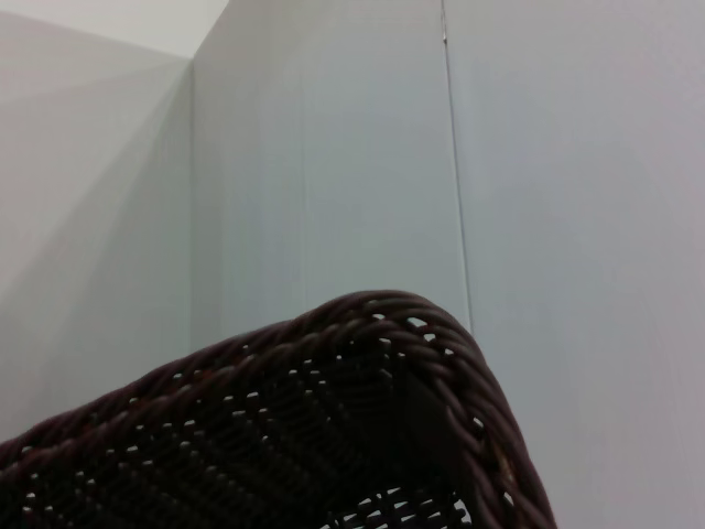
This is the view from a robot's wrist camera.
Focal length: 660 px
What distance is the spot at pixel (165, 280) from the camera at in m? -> 1.47 metres from the camera.
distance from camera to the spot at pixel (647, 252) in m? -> Somewhere near 0.55 metres.
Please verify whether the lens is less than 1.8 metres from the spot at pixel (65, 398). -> yes
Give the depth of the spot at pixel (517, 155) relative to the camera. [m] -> That's 0.68 metres.
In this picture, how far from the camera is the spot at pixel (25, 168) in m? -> About 1.36 metres from the camera.
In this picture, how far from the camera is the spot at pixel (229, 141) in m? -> Roughly 1.34 metres.
